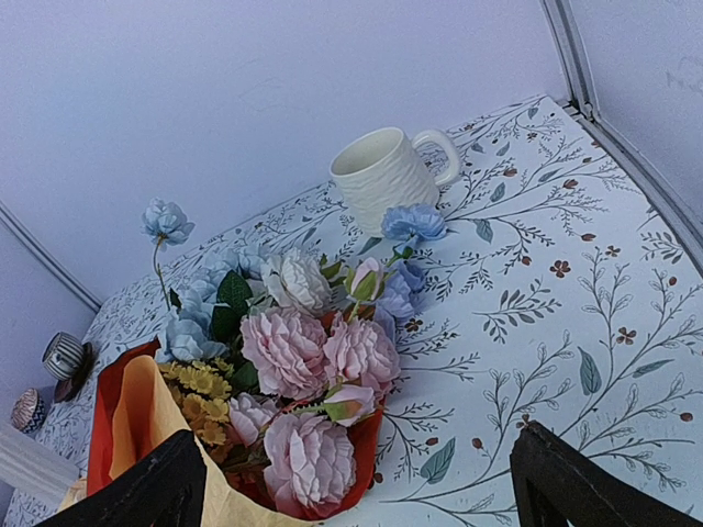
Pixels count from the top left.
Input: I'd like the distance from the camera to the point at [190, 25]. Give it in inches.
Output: 16.7 inches
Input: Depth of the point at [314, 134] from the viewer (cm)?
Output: 53.6 centimeters
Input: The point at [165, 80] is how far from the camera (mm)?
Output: 482 millimeters
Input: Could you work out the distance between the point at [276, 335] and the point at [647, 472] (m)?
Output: 0.249 meters
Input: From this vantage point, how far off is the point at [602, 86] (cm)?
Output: 37.1 centimeters
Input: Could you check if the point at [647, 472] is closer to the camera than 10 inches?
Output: Yes
